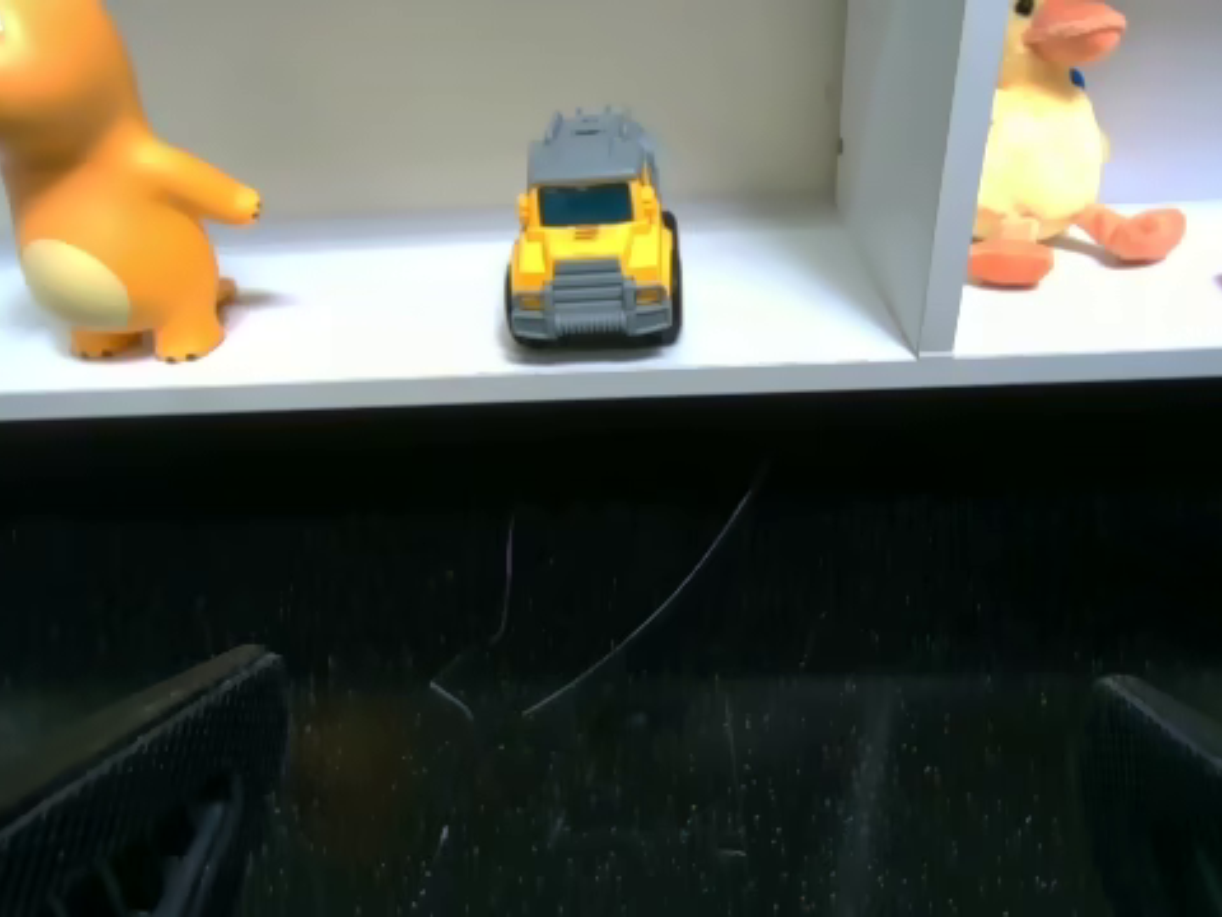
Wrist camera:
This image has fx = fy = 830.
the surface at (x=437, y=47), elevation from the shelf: 80 mm
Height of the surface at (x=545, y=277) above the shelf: 35 mm
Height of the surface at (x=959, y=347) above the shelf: 0 mm
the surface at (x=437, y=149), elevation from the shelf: 32 mm
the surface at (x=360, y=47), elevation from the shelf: 83 mm
